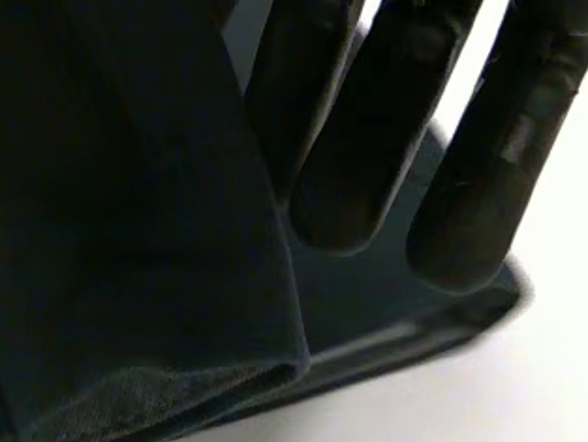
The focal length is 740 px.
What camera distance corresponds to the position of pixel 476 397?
26.5 centimetres

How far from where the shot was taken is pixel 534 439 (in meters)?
0.269

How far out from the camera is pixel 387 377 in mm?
250

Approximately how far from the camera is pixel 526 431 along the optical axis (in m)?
0.269

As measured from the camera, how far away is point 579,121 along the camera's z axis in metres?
0.435

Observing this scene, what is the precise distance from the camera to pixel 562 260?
13.50 inches

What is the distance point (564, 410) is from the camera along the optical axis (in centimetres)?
28.5

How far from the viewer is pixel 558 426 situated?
0.279 m
